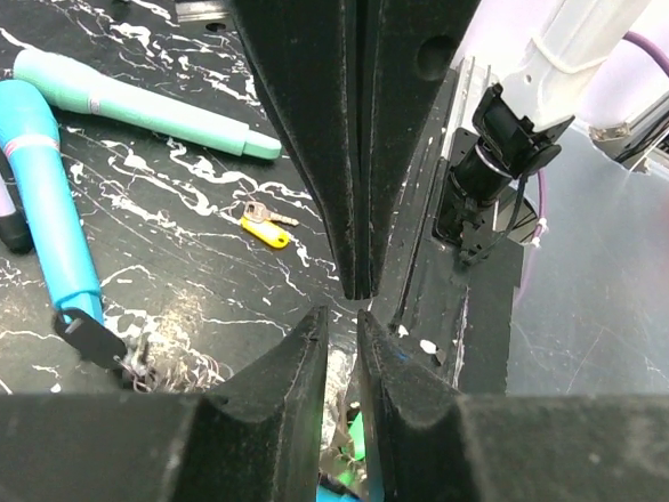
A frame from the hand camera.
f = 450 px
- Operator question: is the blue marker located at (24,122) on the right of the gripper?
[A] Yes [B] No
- [B]
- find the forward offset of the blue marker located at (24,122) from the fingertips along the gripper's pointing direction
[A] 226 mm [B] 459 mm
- [A]
